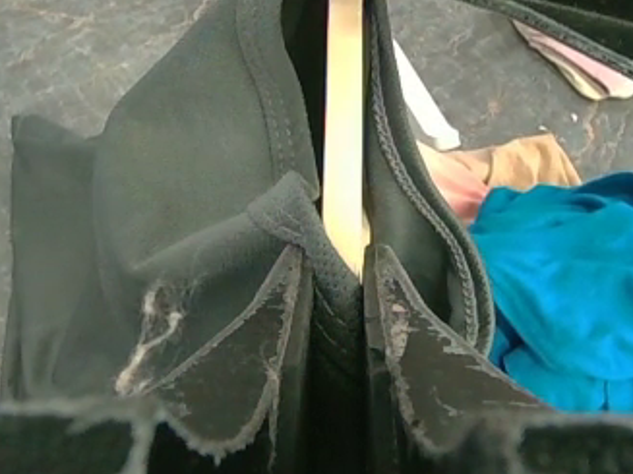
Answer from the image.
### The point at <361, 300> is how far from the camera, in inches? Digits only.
5.0

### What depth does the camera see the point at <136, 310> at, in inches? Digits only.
6.7

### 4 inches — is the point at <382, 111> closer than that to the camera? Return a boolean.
False

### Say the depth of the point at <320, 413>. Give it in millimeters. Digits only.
123

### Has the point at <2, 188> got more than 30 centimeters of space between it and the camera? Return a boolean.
True

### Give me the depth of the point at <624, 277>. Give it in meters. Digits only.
0.430

